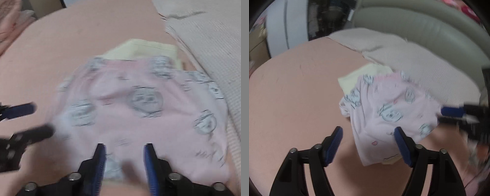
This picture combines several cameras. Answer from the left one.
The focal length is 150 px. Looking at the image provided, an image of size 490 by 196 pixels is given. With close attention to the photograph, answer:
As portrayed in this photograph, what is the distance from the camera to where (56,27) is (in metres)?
0.666

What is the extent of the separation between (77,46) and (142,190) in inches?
16.87

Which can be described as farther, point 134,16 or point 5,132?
point 134,16

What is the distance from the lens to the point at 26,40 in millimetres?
716

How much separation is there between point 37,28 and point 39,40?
0.922ft

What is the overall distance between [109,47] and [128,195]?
13.69 inches

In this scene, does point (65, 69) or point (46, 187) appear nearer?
point (46, 187)

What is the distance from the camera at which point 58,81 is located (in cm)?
35.9

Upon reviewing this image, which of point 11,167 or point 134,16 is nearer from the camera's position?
point 11,167

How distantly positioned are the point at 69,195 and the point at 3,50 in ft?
3.370

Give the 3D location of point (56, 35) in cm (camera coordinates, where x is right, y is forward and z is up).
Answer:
(-27.7, 57.6, 27.5)

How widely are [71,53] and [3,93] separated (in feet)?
0.963

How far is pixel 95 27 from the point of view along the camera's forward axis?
20.12 inches

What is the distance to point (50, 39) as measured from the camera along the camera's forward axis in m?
0.566

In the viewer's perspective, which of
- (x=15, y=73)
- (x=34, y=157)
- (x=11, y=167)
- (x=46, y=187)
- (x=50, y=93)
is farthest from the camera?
(x=15, y=73)

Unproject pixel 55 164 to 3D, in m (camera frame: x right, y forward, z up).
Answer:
(-0.106, 0.210, -0.105)

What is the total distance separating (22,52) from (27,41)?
12.6 cm

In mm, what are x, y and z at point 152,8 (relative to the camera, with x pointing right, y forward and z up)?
(128, 524, 367)

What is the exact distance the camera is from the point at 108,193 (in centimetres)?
17.7

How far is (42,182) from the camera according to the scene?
197 mm

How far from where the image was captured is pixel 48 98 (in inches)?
12.88

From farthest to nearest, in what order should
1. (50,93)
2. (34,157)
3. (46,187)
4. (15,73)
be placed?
1. (15,73)
2. (50,93)
3. (34,157)
4. (46,187)

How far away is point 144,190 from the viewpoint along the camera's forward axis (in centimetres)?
16.7
